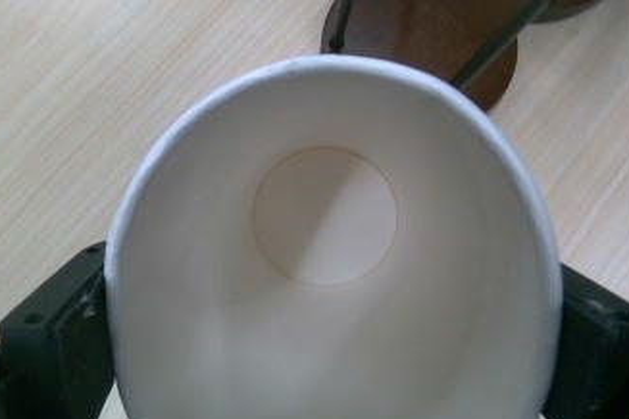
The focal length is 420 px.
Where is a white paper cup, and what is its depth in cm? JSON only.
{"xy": [333, 275], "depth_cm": 16.1}
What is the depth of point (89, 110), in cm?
24.6
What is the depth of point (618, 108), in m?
0.231
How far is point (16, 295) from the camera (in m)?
0.233
